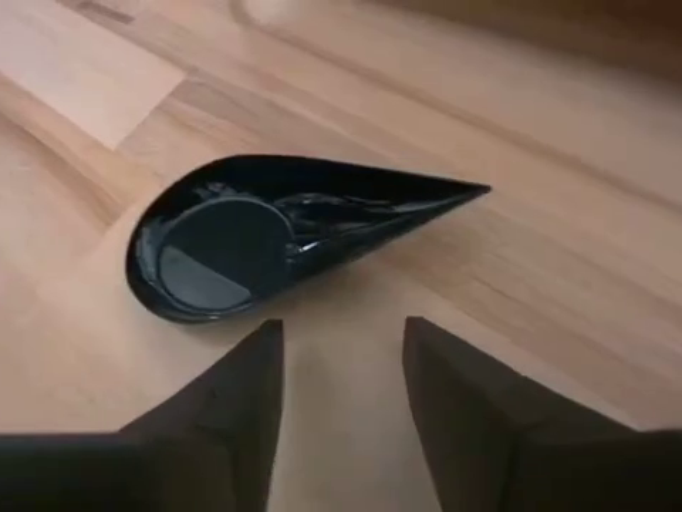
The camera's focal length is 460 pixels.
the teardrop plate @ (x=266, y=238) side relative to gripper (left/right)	Left
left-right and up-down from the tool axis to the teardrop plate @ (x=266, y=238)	Left 2.0 cm, then up 2.1 cm
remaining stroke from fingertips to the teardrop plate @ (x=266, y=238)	1.2 cm
